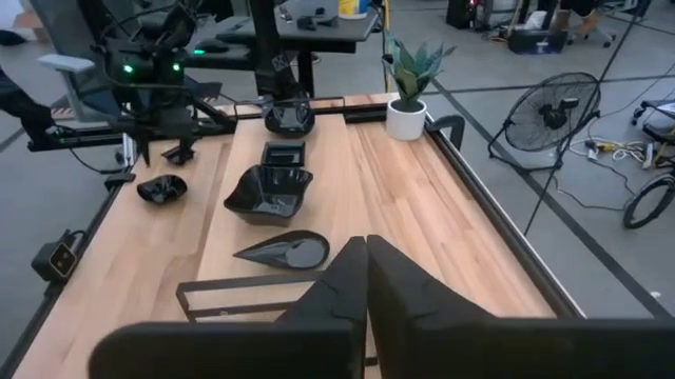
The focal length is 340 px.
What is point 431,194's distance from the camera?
0.69 metres

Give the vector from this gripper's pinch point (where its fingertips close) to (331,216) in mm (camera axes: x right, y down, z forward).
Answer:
(-13, 12, 317)

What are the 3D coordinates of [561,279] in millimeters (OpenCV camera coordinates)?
(1040, 400, 1544)

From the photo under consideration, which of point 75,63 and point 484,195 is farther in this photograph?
point 75,63

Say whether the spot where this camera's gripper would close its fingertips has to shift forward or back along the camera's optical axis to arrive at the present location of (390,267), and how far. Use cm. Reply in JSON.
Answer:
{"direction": "back", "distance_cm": 2.8}

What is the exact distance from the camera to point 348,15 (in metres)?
1.23

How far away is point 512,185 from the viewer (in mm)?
2048

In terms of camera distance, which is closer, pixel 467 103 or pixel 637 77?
pixel 467 103

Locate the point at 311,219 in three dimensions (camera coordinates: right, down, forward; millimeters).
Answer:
(-28, 34, 423)

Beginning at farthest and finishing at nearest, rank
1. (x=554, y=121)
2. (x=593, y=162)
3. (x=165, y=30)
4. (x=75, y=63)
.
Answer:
(x=593, y=162) > (x=554, y=121) > (x=75, y=63) > (x=165, y=30)

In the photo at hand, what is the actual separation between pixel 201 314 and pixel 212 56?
1.11 metres

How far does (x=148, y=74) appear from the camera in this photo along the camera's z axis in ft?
1.83

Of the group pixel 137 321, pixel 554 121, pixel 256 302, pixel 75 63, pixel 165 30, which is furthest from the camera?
pixel 554 121

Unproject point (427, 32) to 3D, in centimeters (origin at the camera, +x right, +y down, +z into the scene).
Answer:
(130.4, -222.6, 472.1)

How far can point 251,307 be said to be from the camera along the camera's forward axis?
0.33 m

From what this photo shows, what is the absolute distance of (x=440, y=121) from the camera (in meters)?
0.86

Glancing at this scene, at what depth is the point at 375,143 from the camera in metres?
0.85

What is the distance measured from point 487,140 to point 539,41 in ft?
7.65

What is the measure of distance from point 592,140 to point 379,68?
1880 mm

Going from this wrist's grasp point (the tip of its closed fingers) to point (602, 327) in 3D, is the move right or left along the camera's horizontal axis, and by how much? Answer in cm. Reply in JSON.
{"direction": "right", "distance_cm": 1.7}

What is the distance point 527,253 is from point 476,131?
7.326 ft

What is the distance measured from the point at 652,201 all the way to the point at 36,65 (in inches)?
210.46

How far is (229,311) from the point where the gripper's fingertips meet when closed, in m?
0.27

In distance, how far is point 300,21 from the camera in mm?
1177

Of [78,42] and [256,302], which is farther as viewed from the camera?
[78,42]

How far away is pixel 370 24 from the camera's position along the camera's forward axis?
118.7 cm

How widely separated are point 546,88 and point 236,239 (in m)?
2.17
